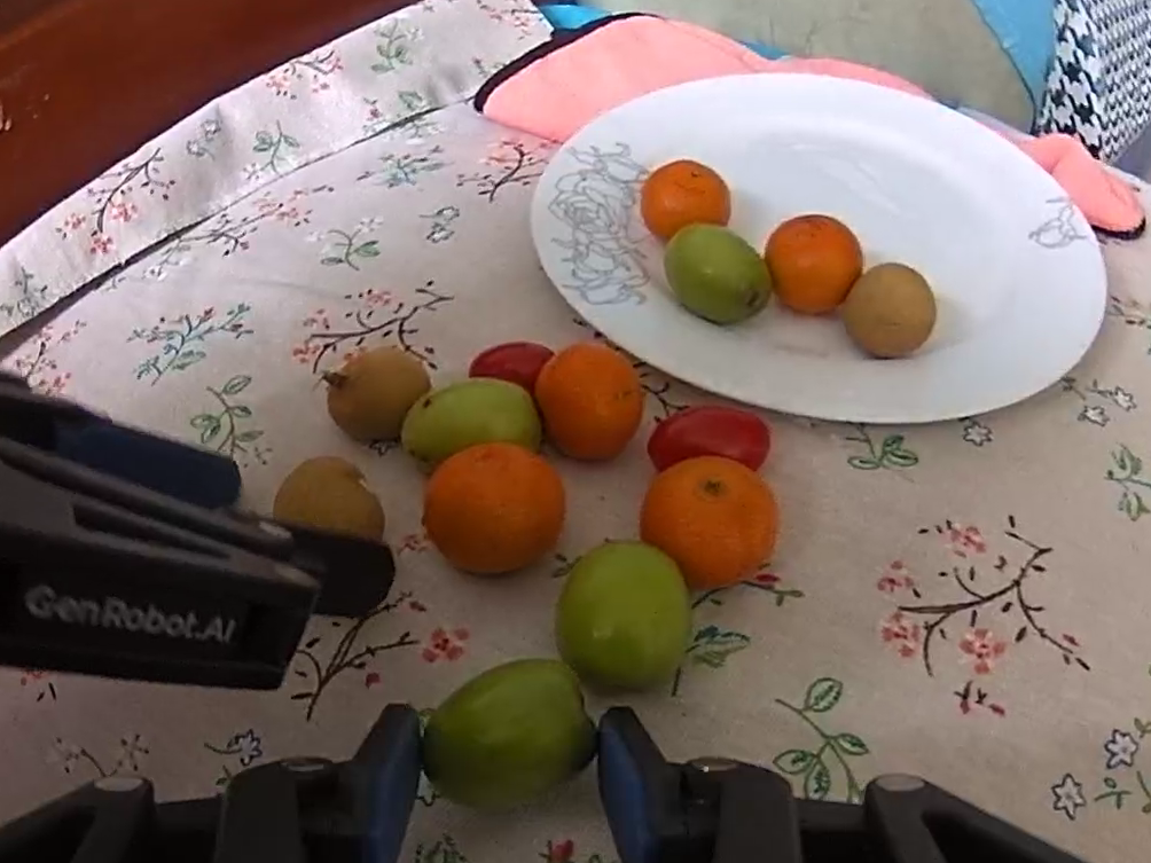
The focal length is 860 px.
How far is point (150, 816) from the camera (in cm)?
8.4
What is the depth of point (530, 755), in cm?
13.3
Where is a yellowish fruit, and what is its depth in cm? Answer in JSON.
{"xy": [889, 311], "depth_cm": 21.9}
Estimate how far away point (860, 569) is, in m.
0.194
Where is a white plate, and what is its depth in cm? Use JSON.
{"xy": [932, 191], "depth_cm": 27.8}
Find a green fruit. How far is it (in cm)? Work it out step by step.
Position in the image: (513, 735)
Opposite edges: (474, 677), (539, 795)
Span in pixels = sqrt((539 - 474)**2 + (795 - 677)**2) = 135 px
Actual span ~ 2.3 cm
Depth = focal length * actual span / span in pixels = 860 * 2.3 / 135 = 14.7 cm
